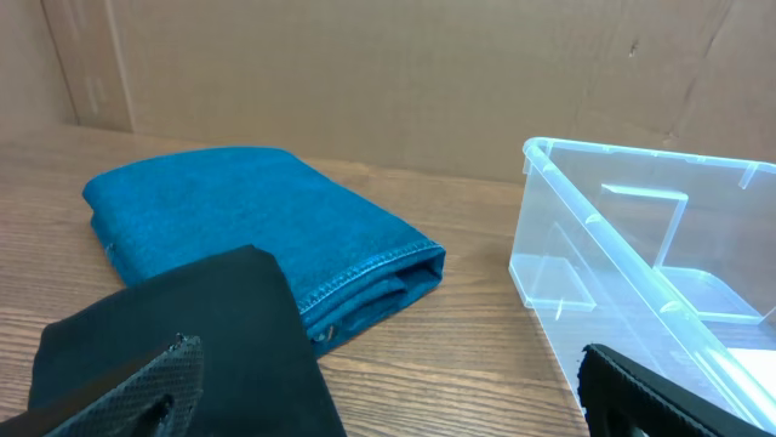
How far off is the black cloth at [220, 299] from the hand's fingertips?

About 0.163 m.

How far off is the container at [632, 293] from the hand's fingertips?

About 0.179 m.

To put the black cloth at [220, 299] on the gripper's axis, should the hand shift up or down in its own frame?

Down.

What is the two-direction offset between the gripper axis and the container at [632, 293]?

0.133 m to the right; 0.058 m down.

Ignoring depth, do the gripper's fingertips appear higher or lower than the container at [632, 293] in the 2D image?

Lower.

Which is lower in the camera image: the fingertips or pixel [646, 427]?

Pixel [646, 427].

